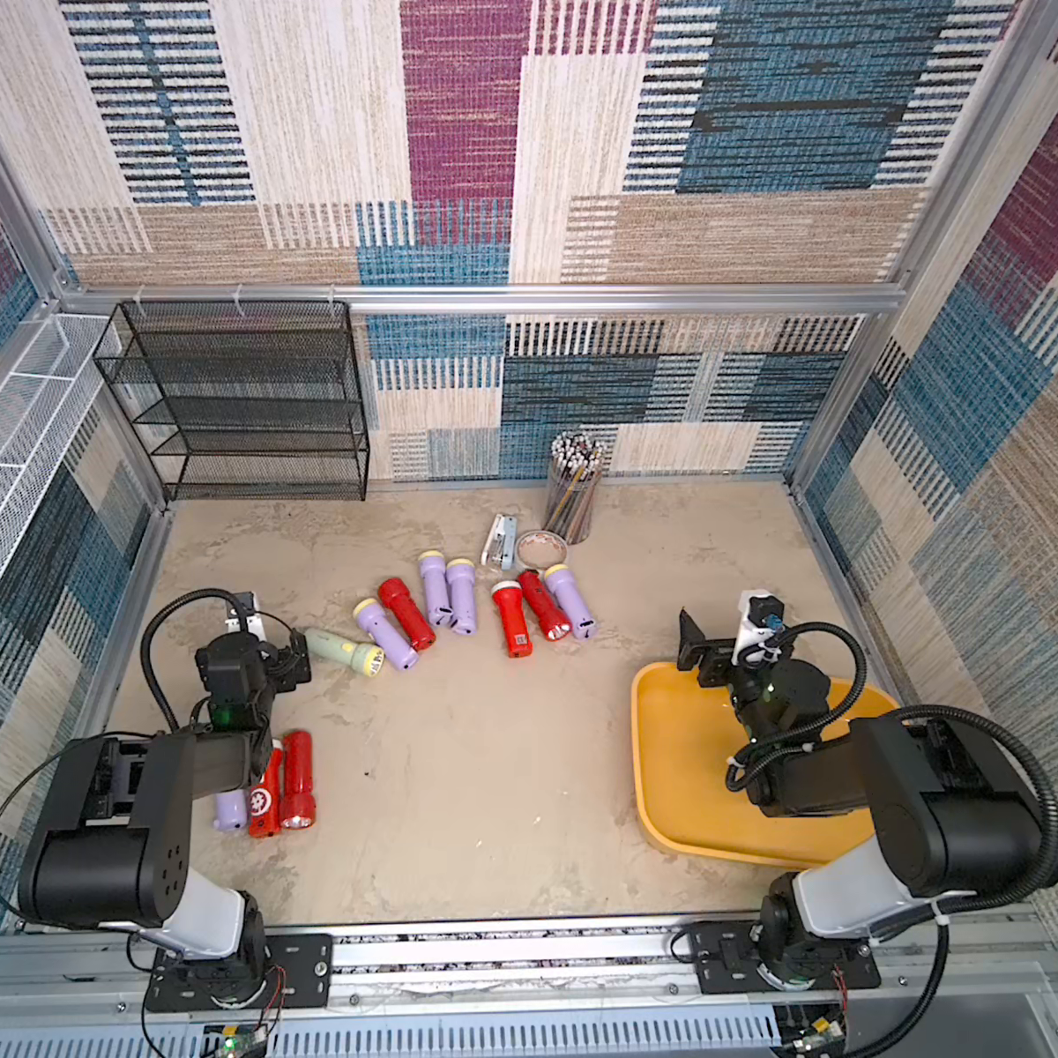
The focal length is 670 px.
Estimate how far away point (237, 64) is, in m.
0.741
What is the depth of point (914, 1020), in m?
0.701
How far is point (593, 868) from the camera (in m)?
0.819
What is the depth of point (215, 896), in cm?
62.0
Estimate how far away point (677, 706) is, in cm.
95.5
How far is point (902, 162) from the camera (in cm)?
84.3
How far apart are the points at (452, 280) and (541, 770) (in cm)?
69.2
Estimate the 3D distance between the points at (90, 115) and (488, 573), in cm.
79.4
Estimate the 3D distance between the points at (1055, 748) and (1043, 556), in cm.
21.2
